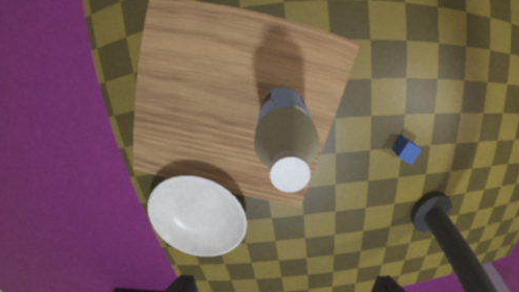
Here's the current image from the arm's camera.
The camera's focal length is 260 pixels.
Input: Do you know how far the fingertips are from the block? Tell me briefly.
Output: Looks like 33.3cm.
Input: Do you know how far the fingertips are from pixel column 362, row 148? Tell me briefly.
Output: Looks like 33.0cm.
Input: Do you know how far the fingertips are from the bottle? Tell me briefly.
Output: Looks like 13.2cm.
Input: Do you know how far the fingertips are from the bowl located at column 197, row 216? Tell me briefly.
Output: Looks like 37.7cm.
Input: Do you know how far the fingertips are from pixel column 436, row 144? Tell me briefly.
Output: Looks like 40.5cm.
